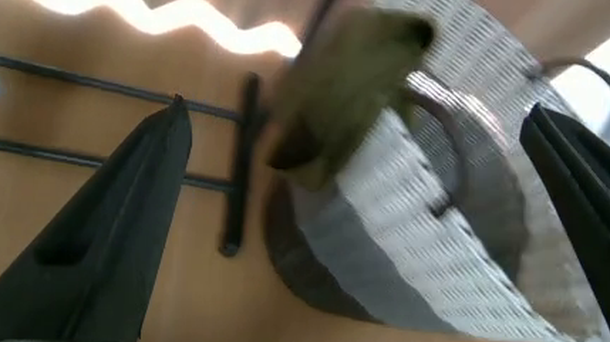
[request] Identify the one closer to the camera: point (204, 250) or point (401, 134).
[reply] Point (401, 134)
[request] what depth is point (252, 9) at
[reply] Approx. 100.5 centimetres
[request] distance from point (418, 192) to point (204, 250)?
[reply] Approx. 44.2 centimetres
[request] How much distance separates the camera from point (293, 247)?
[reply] Approx. 74.0 centimetres
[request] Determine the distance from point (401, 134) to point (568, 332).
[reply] Approx. 29.0 centimetres
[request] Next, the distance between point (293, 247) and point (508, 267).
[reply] Approx. 32.4 centimetres
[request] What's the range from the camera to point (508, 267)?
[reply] Approx. 66.6 centimetres
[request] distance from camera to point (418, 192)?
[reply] Approx. 47.7 centimetres
